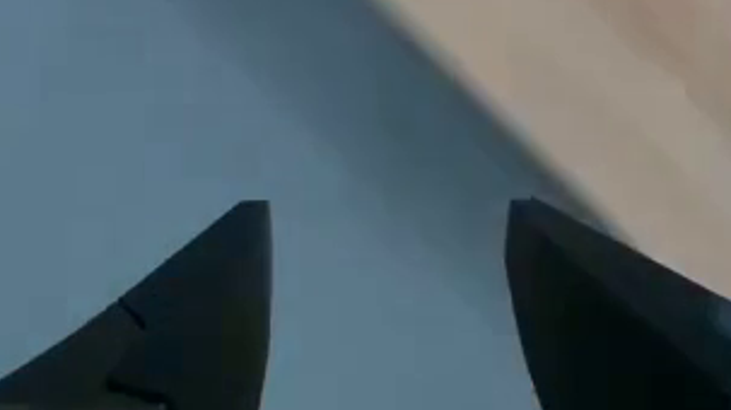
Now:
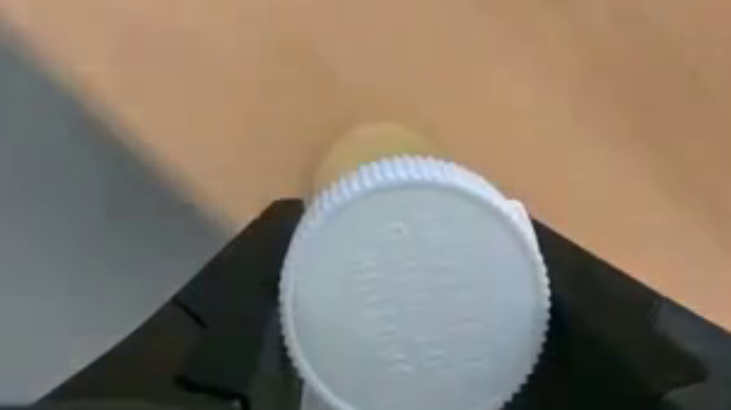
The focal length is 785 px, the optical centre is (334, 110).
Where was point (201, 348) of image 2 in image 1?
on the gripper
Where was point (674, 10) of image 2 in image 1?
out of view
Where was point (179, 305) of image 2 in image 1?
on the gripper
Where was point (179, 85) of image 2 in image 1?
out of view
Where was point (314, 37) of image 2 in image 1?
out of view
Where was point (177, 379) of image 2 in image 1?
on the gripper
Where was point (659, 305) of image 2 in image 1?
on the gripper
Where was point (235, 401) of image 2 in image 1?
on the gripper
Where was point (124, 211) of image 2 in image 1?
out of view
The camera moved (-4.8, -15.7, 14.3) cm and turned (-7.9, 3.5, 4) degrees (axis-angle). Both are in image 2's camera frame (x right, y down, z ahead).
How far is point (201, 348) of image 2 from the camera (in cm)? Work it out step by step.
Same point in image 1: it moves with the camera, so can't triangulate
Estimated depth ≈ 6.6 cm
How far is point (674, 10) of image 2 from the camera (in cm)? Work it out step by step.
Same point in image 1: out of view, so can't triangulate
Estimated depth ≈ 13.4 cm
